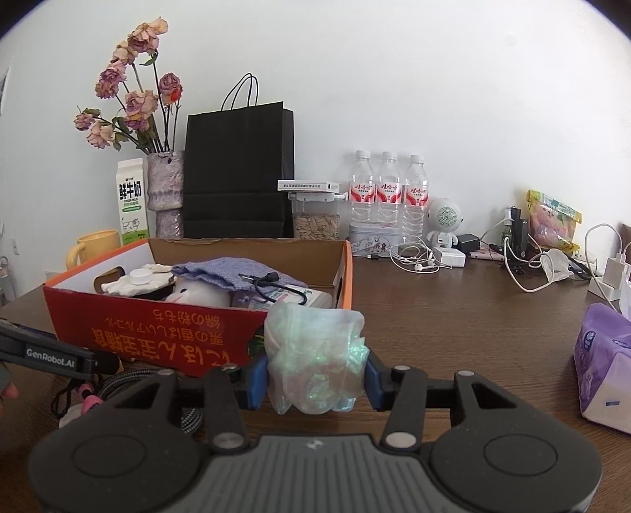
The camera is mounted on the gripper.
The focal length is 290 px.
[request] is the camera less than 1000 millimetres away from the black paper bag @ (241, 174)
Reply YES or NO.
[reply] YES
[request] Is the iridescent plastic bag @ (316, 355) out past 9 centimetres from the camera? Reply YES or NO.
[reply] YES
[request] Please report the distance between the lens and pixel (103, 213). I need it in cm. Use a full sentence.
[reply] Seen from the camera, pixel (103, 213) lies at a depth of 79.1 centimetres.
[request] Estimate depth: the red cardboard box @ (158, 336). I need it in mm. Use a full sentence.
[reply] The red cardboard box @ (158, 336) is at a depth of 207 millimetres.
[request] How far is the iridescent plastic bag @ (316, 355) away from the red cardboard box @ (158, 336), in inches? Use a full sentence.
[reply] The direct distance between the iridescent plastic bag @ (316, 355) and the red cardboard box @ (158, 336) works out to 6.0 inches.
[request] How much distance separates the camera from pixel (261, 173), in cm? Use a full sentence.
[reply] The distance from the camera to pixel (261, 173) is 57.8 centimetres.
